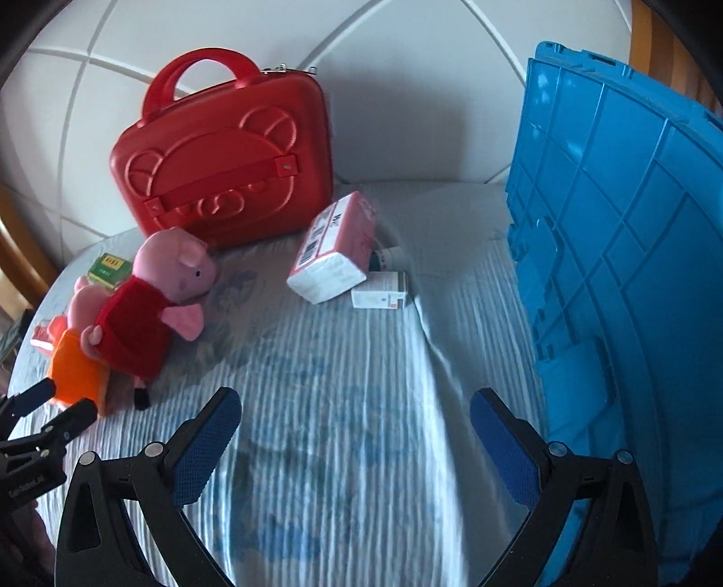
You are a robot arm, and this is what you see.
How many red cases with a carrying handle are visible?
There is one red case with a carrying handle.
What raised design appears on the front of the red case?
A cartoon bear's face
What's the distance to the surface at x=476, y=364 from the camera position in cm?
27.7 cm
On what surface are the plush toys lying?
A bed with a light blue striped cover
